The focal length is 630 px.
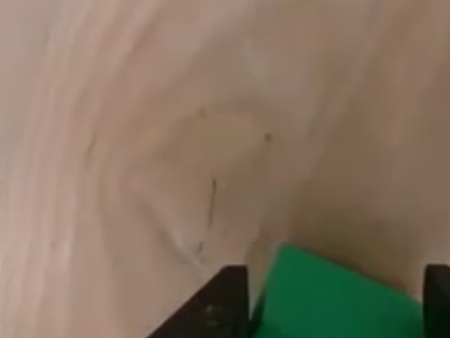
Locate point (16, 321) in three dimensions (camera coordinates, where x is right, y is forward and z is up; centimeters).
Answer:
(-3.9, 12.1, -2.9)

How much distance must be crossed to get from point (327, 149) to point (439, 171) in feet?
0.061

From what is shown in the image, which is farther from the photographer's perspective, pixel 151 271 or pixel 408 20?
pixel 151 271

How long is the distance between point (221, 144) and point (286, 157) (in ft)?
0.036

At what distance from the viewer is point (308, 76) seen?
0.097 metres

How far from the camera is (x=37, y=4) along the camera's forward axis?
99 mm

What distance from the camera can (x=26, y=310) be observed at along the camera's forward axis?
0.120 metres

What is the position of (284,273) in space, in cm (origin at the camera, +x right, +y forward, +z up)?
(1.0, 9.8, -1.7)

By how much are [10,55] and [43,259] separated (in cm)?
3.7

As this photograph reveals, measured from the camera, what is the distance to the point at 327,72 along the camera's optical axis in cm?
9.7

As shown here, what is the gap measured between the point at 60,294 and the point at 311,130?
0.184ft

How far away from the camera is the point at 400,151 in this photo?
100 millimetres

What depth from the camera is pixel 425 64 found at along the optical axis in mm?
95

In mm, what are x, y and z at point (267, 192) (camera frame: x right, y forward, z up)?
(7, 105, -4)

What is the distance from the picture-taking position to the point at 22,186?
0.110 meters

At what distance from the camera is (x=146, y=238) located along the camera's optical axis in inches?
4.39

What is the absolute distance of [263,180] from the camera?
105mm

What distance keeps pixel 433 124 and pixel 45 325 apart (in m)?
0.080
